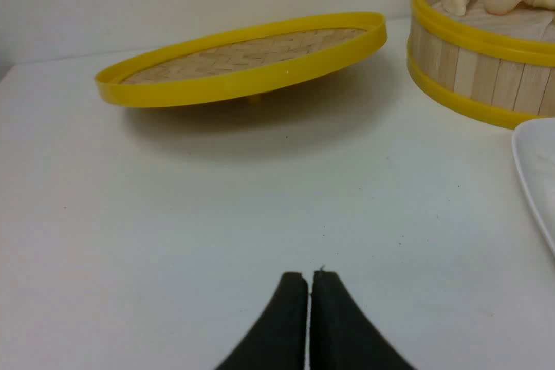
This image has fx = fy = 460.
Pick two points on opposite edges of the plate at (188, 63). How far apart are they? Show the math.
True span ~ 23.0 cm
Edge pixels: (100, 95), (385, 30)
Span in the image = sqrt((385 - 100)**2 + (95 - 30)**2) = 292 px
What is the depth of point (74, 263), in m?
0.306
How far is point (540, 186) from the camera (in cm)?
32.1
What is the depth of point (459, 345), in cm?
24.3
